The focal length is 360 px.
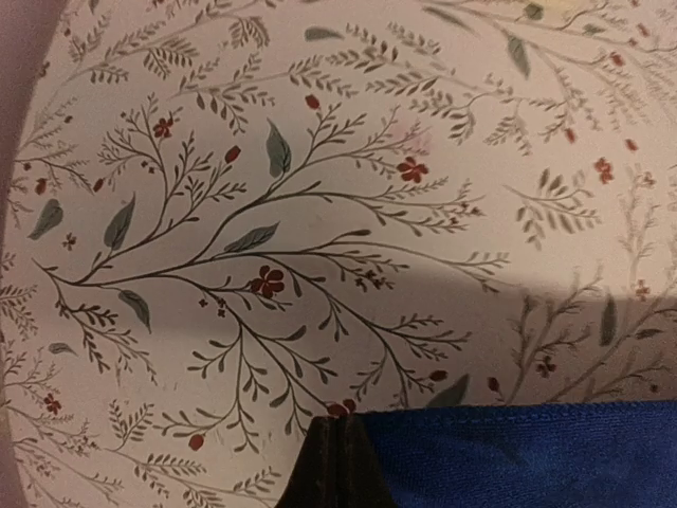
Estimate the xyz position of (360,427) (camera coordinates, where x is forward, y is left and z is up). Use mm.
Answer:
(84, -6, -45)

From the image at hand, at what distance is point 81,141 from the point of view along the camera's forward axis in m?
0.181

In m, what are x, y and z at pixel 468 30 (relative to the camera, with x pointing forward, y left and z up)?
(0.188, -0.084, 0.138)

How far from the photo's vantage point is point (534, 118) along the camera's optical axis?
181mm

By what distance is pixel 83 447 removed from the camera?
0.519 ft

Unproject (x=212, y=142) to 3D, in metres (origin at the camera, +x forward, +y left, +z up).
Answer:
(0.179, 0.066, 0.057)

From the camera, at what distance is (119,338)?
6.57 inches

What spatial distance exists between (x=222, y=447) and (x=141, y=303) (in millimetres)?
86

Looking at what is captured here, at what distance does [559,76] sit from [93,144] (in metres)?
0.297

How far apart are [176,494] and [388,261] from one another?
17.5 centimetres

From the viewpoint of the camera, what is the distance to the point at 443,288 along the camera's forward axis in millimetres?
170

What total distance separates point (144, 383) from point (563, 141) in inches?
10.76

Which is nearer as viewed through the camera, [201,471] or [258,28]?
[201,471]

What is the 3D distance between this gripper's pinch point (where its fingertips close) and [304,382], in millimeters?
73

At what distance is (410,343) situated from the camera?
167mm

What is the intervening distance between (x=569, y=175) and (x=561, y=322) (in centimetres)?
8.4

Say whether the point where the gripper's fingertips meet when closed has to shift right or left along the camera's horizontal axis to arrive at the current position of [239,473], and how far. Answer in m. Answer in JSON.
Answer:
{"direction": "left", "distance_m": 0.050}

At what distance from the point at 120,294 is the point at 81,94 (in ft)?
0.457

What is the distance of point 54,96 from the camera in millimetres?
186

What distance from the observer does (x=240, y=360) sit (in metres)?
0.166

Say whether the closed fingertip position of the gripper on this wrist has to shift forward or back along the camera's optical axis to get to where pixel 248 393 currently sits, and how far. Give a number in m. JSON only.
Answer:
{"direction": "forward", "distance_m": 0.070}

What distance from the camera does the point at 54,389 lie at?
0.533 feet

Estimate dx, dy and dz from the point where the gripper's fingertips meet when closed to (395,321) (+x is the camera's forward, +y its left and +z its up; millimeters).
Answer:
(74, -28, 17)

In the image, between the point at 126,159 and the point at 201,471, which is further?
the point at 126,159
